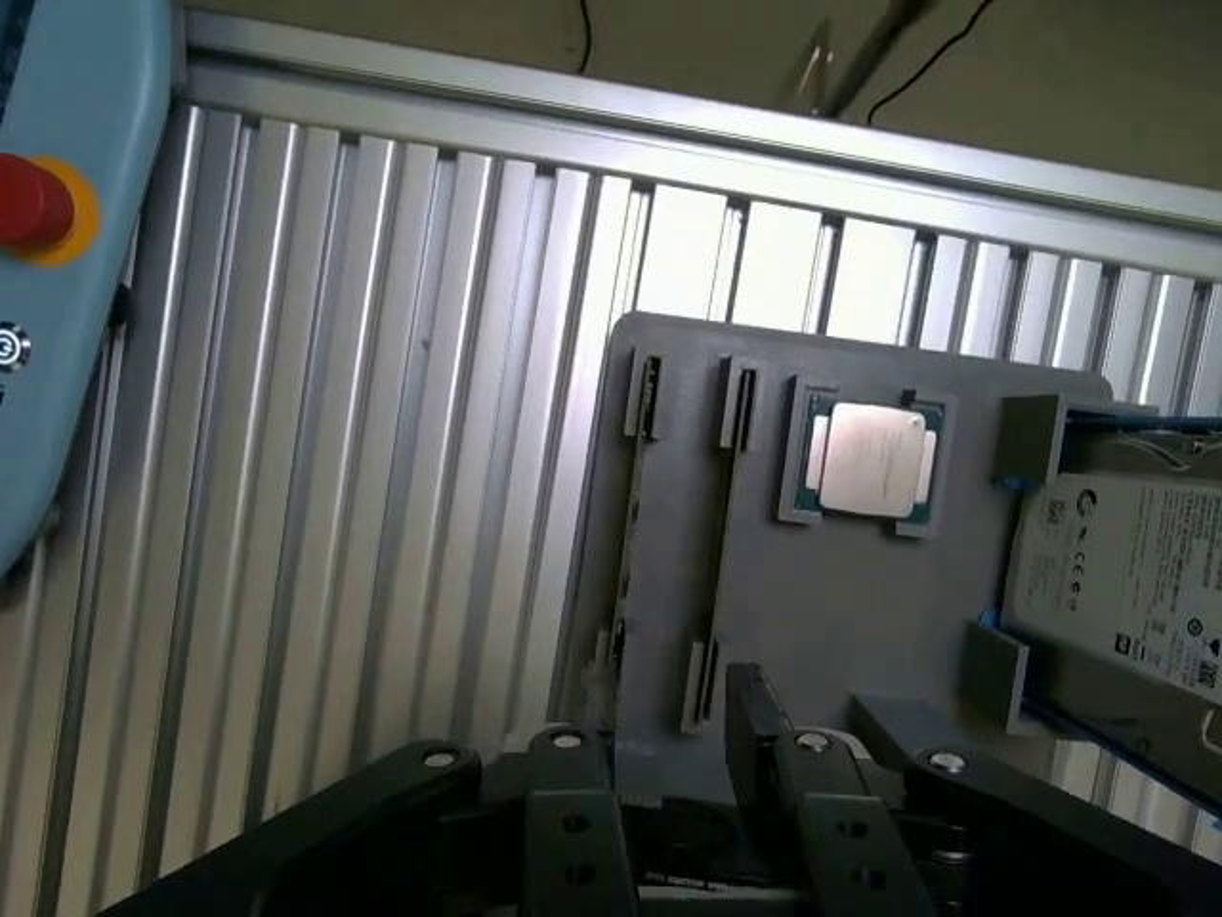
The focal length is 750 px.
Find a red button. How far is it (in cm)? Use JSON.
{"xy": [35, 201], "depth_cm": 24.5}
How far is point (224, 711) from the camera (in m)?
0.313
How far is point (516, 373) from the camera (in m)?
0.314
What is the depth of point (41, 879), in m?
0.314
